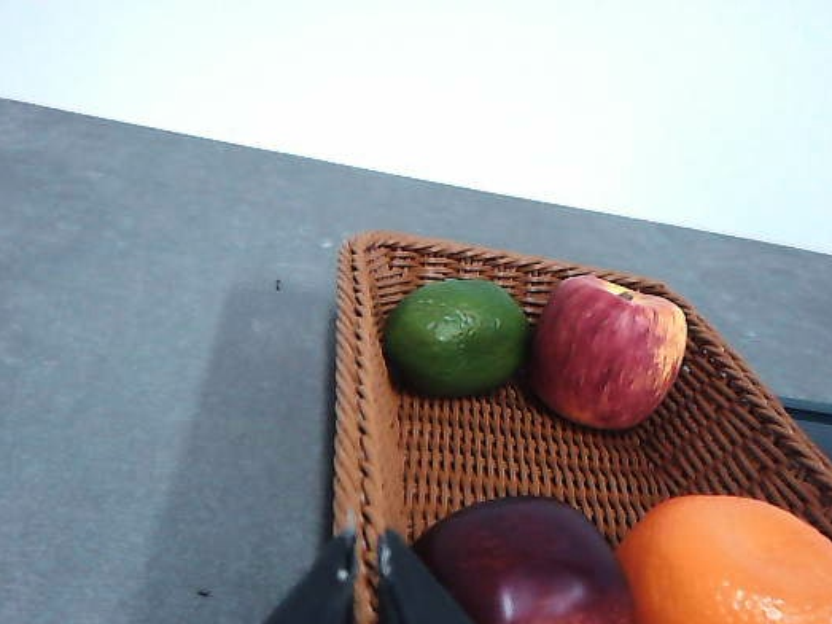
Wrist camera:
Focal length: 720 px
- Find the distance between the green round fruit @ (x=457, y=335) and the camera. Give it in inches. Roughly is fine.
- ~13 in
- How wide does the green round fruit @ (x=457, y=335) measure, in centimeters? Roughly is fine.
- ~7 cm
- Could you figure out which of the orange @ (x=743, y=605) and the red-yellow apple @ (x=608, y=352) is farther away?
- the red-yellow apple
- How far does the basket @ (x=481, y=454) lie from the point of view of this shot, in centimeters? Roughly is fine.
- ~33 cm
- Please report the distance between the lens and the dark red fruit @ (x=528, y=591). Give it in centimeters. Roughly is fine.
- ~19 cm
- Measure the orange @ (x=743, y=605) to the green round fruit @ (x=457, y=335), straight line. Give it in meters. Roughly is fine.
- ~0.17 m
